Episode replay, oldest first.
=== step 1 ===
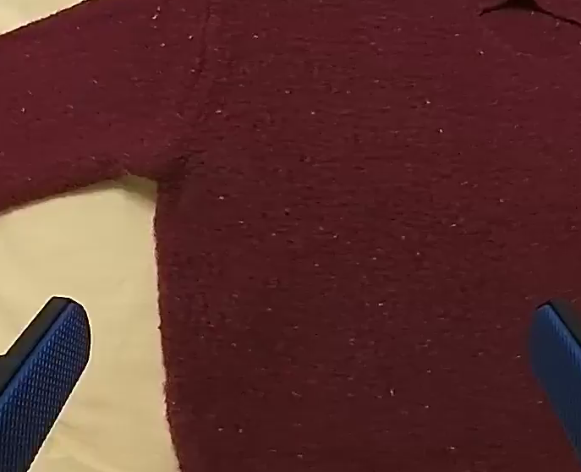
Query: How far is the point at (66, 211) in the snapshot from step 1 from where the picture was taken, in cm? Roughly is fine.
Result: Approx. 32 cm.
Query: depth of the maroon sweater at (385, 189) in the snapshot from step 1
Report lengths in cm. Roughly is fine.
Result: Approx. 30 cm.
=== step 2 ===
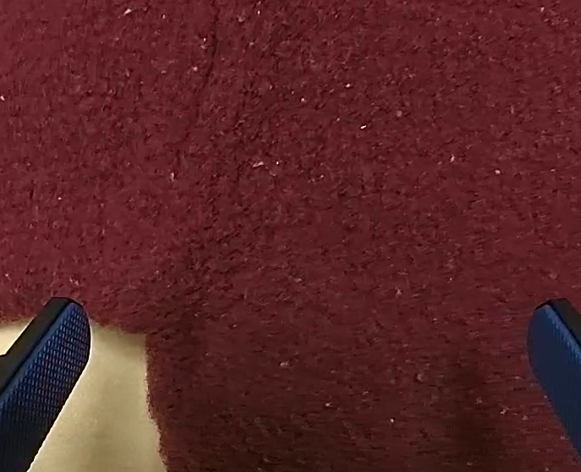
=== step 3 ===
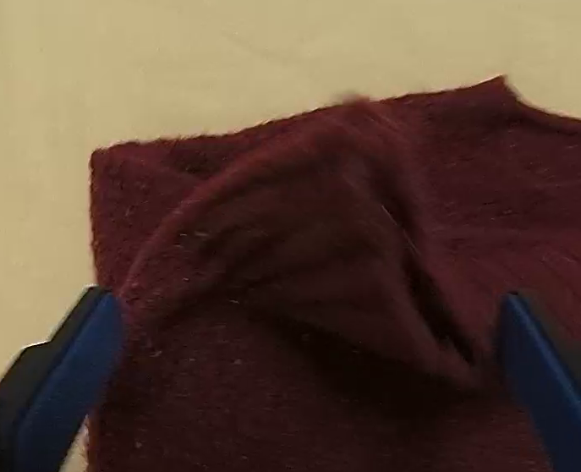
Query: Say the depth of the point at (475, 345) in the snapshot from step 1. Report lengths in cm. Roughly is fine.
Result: Approx. 28 cm.
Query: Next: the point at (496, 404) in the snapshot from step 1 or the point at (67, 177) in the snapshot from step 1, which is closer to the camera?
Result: The point at (496, 404) in the snapshot from step 1.
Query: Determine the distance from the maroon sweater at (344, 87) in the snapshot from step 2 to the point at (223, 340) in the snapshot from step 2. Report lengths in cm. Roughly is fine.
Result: Approx. 9 cm.
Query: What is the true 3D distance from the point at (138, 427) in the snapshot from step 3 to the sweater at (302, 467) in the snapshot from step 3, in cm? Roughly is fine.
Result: Approx. 6 cm.
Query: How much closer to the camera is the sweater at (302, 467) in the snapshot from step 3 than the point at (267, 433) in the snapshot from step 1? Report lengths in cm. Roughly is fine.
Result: 11 cm.
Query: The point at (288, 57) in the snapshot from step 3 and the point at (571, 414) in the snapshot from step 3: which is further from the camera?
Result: The point at (288, 57) in the snapshot from step 3.
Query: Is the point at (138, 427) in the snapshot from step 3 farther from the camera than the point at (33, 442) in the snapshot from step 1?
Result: Yes.
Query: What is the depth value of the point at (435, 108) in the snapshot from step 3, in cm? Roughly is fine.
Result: Approx. 22 cm.
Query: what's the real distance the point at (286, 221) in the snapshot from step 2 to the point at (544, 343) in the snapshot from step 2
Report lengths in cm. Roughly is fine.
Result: Approx. 8 cm.
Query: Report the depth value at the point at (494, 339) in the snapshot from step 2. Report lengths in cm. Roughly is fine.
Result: Approx. 15 cm.
